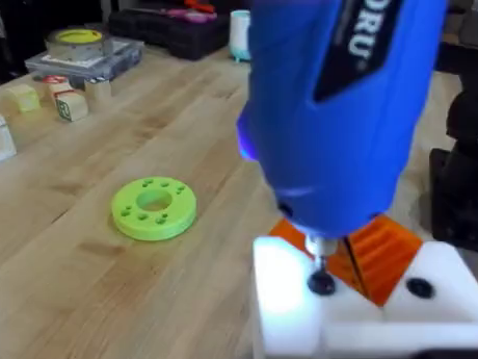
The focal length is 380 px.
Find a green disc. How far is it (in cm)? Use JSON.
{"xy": [153, 206], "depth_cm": 41.6}
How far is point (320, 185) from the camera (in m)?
0.091
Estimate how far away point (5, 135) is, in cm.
46.3
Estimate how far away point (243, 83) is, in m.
0.719
